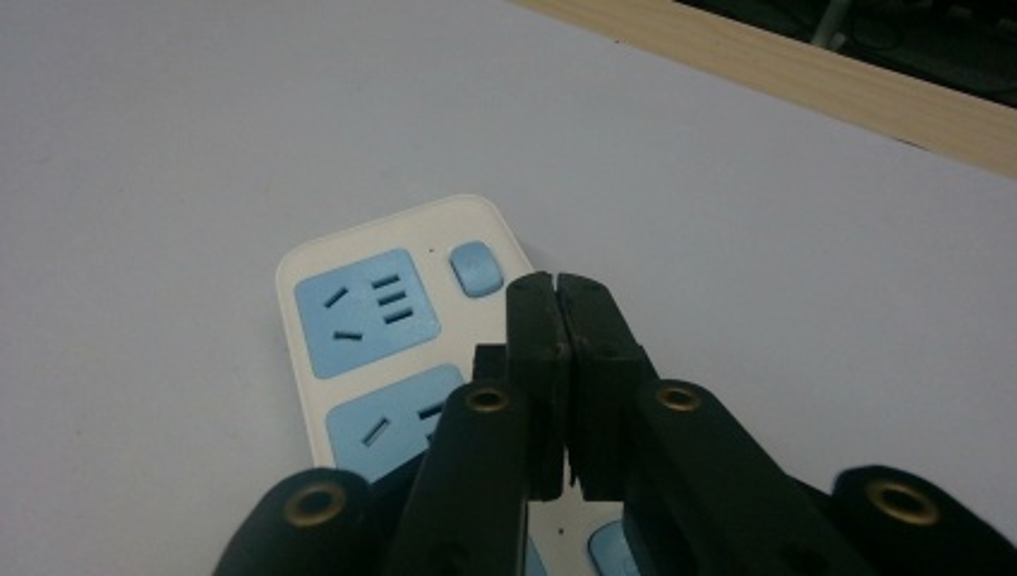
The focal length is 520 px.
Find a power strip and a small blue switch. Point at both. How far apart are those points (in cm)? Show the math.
Power strip: at (389, 286), depth ≈ 14.6 cm
Small blue switch: at (476, 265), depth ≈ 14.8 cm
Offset in the image plane ≈ 2.5 cm
Depth offset = 14.8 − 14.6 = 0.2 cm
Total distance = √(offset in the image plane² + depth offset²) = √(2.5² + 0.2²) = 2.5 cm
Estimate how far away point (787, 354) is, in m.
0.163
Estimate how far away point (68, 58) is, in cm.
27.3
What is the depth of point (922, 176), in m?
0.208
